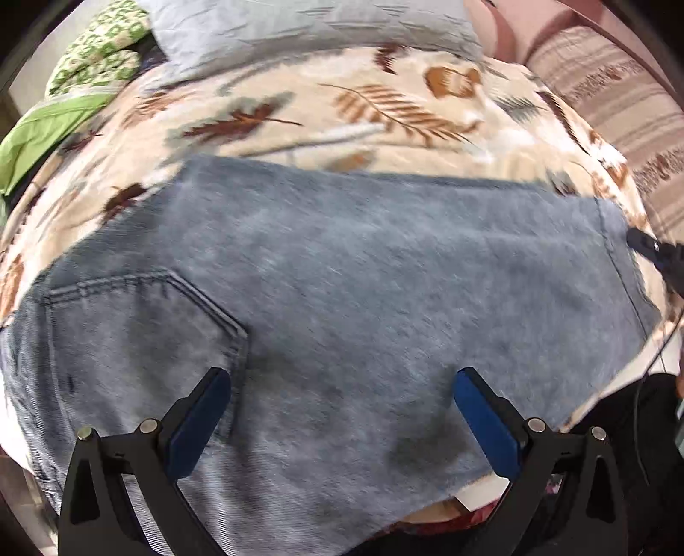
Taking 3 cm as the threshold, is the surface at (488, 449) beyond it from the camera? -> yes
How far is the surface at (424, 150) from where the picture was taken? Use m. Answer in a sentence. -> The estimated depth of the surface at (424, 150) from the camera is 0.205 m.
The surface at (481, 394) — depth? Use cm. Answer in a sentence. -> The surface at (481, 394) sits 8.5 cm from the camera.
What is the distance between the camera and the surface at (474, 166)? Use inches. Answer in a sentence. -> Seen from the camera, the surface at (474, 166) lies at a depth of 7.9 in.
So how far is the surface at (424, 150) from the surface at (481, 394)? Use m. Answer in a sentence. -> The direct distance between the surface at (424, 150) and the surface at (481, 394) works out to 0.208 m.
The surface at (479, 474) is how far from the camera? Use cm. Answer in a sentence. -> From where the picture was taken, the surface at (479, 474) is about 10.2 cm away.
